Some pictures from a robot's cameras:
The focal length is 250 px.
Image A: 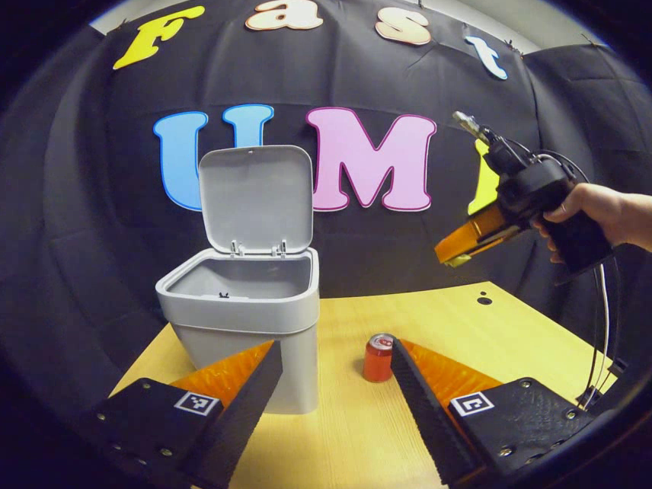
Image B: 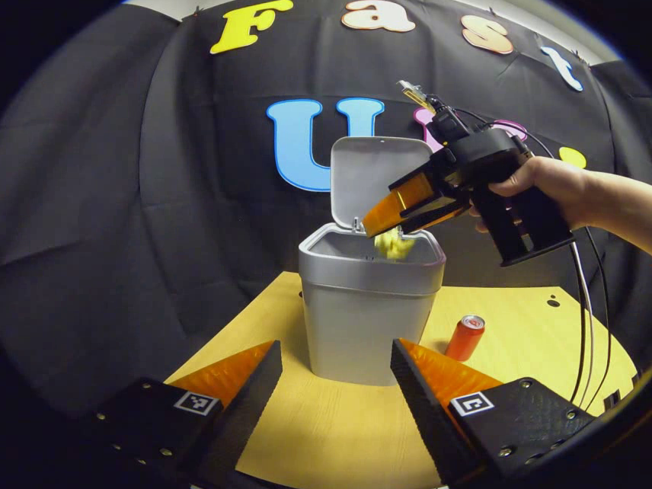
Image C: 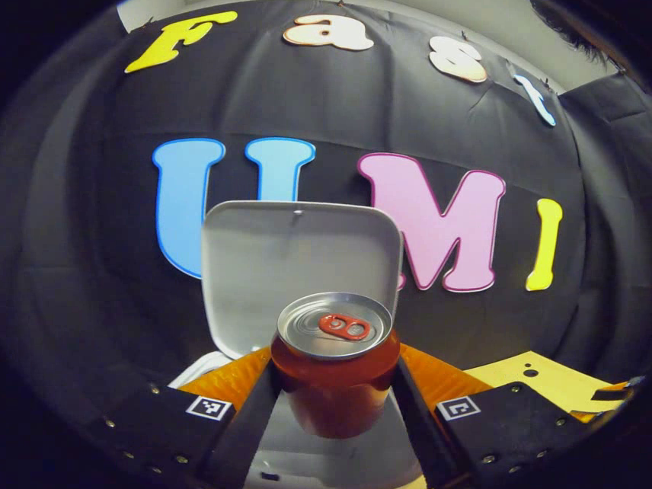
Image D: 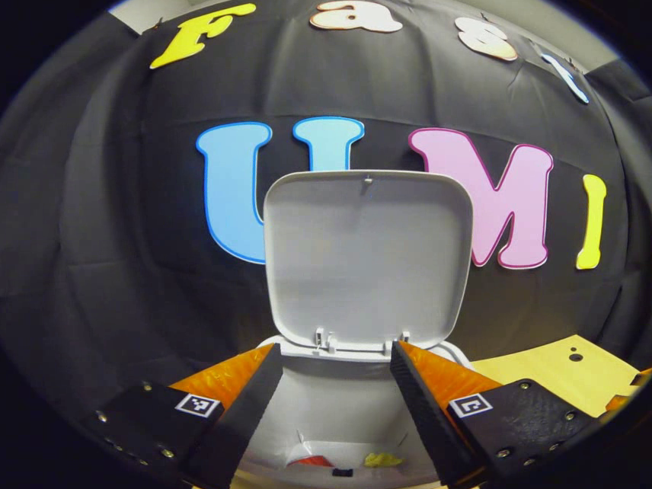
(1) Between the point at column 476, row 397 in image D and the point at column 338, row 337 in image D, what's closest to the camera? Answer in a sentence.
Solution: Of the two, the point at column 476, row 397 in image D and the point at column 338, row 337 in image D, the one nearest the camera is the point at column 476, row 397 in image D.
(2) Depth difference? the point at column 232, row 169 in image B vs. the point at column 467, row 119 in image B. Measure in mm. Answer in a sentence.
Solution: Subtracting the depth of the point at column 467, row 119 in image B from that of the point at column 232, row 169 in image B gives 197 millimeters.
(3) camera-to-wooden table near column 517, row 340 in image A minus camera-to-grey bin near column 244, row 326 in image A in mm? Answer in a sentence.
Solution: Relative to the grey bin near column 244, row 326 in image A, the wooden table near column 517, row 340 in image A is further back by 223 millimeters.
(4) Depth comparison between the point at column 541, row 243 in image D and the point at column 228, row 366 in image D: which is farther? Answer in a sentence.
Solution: Of the point at column 541, row 243 in image D and the point at column 228, row 366 in image D, the more remote from the camera is the point at column 541, row 243 in image D.
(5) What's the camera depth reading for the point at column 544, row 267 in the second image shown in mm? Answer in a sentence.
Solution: Relative to the camera, the point at column 544, row 267 in the second image shown sits at a depth of 636 millimeters.
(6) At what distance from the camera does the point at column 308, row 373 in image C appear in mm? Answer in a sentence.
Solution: From where the picture was taken, the point at column 308, row 373 in image C is about 93 millimeters away.
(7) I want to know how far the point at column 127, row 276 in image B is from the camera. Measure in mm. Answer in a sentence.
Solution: The point at column 127, row 276 in image B has a depth from the camera of 594 millimeters.
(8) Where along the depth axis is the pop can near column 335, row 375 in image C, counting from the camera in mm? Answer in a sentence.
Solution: Measured from the camera, the pop can near column 335, row 375 in image C is 91 millimeters away.
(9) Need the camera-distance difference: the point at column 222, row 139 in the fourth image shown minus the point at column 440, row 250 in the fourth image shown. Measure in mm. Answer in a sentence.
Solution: The depth of the point at column 222, row 139 in the fourth image shown minus the depth of the point at column 440, row 250 in the fourth image shown comes out to 217 millimeters.
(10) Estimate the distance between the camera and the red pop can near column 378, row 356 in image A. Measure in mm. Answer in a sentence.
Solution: The range from the camera to the red pop can near column 378, row 356 in image A is 391 millimeters.
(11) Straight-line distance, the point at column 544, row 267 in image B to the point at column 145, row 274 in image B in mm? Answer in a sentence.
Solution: The distance of the point at column 544, row 267 in image B from the point at column 145, row 274 in image B is about 1430 millimeters.
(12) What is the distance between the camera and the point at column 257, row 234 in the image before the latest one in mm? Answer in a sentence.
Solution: The depth at the point at column 257, row 234 in the image before the latest one is 211 millimeters.
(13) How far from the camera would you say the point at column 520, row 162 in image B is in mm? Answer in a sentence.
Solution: From where the picture was taken, the point at column 520, row 162 in image B is about 141 millimeters away.
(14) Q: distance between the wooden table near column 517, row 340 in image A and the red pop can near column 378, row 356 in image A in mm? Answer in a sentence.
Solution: The straight-line distance between the wooden table near column 517, row 340 in image A and the red pop can near column 378, row 356 in image A is 443 millimeters.
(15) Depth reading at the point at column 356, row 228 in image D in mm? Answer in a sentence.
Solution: The image puts the point at column 356, row 228 in image D at a depth of 210 millimeters.
